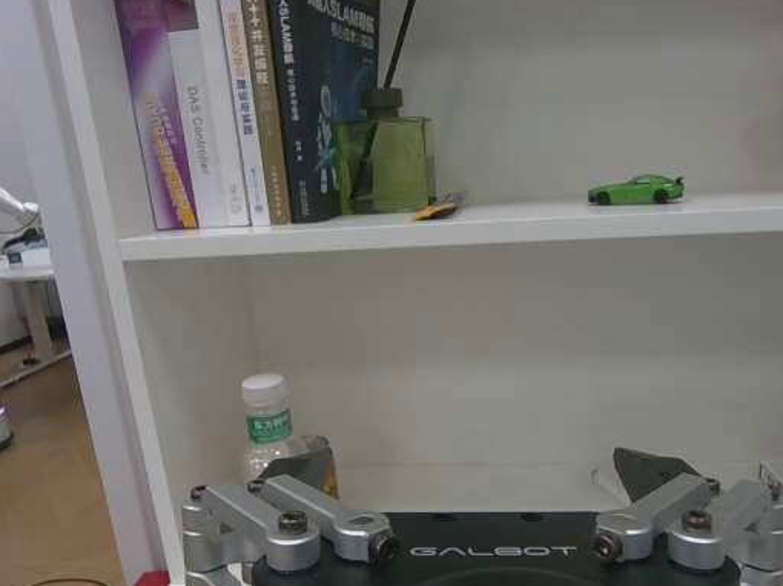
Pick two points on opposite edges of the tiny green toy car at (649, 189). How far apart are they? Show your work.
Physical span ~ 7.9 cm
Edges: (590, 189), (683, 189)
Span in the image = 683 - 590 = 93 px
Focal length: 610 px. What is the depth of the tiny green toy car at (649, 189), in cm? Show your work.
Depth = focal length * physical span / span in the image = 610 * 7.9 / 93 = 51.8 cm
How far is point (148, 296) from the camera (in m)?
0.55
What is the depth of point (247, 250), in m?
0.50
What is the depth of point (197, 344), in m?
0.64
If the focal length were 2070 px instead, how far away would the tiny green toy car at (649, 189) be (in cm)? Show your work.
Depth = focal length * physical span / span in the image = 2070 * 7.9 / 93 = 175.8 cm
